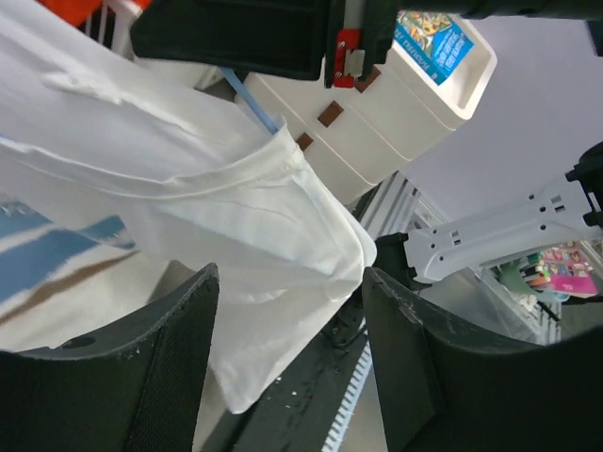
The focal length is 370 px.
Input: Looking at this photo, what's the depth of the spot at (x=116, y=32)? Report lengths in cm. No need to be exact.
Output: Close to 44 cm.
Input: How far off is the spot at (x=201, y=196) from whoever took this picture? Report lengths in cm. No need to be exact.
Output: Roughly 20 cm from the viewpoint.
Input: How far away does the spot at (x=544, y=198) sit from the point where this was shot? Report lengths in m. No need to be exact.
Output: That's 0.37 m.
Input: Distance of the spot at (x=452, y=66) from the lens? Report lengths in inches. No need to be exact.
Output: The camera is 19 in from the spot at (x=452, y=66).
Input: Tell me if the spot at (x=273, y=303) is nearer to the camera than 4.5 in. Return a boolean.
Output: false
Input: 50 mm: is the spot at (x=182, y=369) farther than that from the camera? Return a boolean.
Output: true
